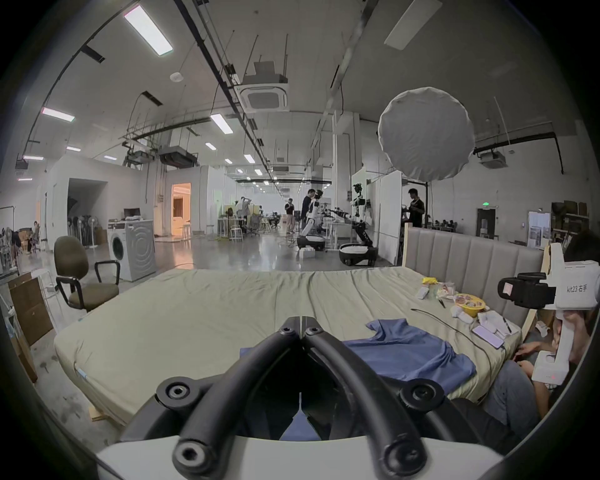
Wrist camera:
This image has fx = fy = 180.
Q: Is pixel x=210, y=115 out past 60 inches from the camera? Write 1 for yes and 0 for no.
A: 1
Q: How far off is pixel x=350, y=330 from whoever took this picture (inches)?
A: around 23.2 inches
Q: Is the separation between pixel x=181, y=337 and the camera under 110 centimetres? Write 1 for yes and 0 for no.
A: 1
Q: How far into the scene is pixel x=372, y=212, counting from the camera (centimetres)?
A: around 402.2 centimetres
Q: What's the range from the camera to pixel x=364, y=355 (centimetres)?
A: around 44.8 centimetres
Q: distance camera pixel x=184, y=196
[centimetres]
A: around 638.3 centimetres
